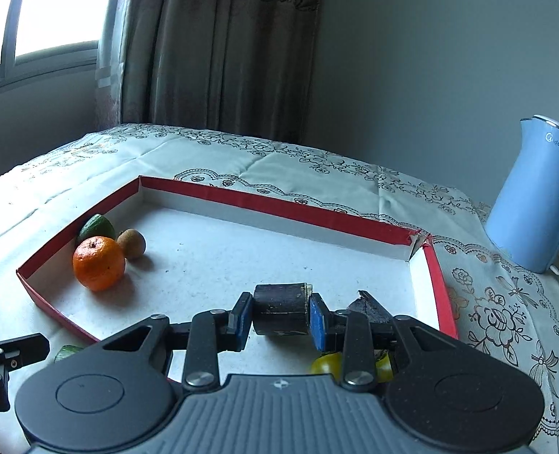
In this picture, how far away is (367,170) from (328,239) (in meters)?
0.290

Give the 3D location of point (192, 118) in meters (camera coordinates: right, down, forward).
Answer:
(-0.287, -0.359, 0.810)

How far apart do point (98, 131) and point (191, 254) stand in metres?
0.765

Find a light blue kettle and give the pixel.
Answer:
(536, 200)

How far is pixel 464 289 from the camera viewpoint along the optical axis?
0.234 m

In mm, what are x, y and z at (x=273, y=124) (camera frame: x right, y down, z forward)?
(-26, -459, 1151)

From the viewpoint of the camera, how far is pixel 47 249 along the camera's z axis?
162 mm

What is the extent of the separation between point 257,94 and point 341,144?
16.73 inches

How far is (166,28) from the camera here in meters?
0.568

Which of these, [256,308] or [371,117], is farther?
[371,117]

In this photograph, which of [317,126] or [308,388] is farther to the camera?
[317,126]

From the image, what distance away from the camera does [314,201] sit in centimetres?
35.0

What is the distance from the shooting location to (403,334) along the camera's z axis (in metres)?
0.074

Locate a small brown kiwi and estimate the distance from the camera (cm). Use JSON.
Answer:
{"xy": [131, 242], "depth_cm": 19.8}

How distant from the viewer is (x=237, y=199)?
267mm

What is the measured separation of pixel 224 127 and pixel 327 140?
49.3 centimetres

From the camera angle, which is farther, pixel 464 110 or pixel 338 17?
pixel 338 17

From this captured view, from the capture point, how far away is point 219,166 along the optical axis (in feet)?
1.341

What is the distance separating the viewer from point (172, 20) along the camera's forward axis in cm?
56.3
